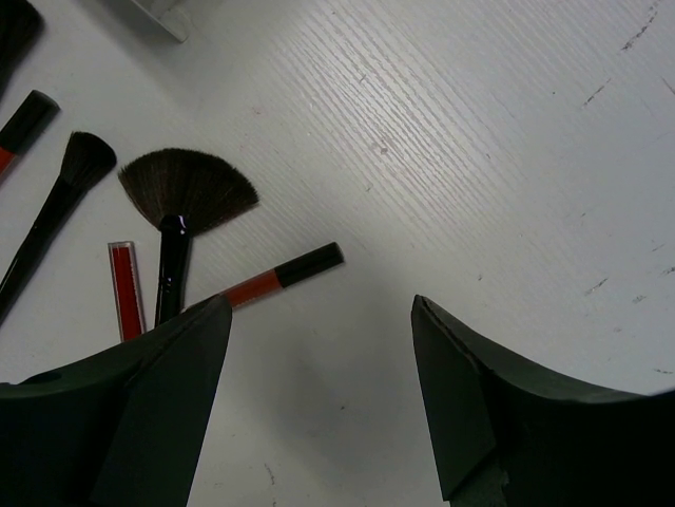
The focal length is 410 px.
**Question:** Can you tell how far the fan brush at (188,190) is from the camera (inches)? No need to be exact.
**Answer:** Depth: 9 in.

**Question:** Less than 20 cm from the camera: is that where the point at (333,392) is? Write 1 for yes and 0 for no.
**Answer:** 0

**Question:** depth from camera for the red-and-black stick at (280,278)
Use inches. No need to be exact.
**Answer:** About 9 in from the camera.

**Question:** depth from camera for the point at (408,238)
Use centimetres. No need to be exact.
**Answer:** Maybe 24 cm.

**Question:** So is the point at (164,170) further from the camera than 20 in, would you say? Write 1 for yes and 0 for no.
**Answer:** 0

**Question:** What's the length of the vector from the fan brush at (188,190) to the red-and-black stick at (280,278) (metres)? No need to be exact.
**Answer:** Straight line: 0.07 m.

